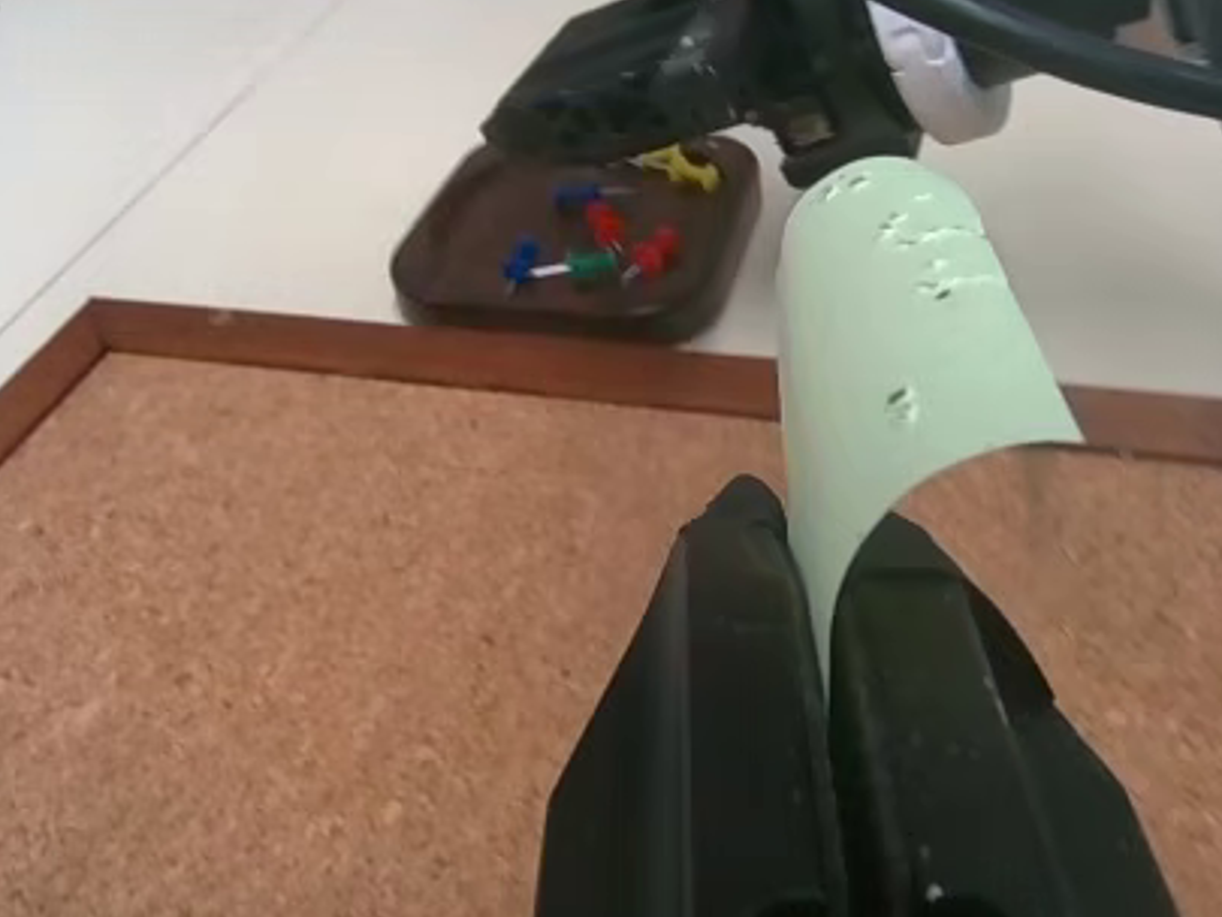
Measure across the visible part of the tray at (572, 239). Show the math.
Real span ≈ 9.4 cm
Endpoints: (402, 239), (749, 239)
Apparent span = 749 - 402 = 347 px
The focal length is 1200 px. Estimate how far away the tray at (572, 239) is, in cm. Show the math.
Depth = focal length * real span / apparent span = 1200 * 9.4 / 347 = 32.5 cm
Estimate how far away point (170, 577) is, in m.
0.231
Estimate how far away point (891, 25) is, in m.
0.210
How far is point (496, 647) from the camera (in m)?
0.210
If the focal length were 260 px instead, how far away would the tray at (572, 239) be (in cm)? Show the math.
Depth = focal length * real span / apparent span = 260 * 9.4 / 347 = 7.0 cm
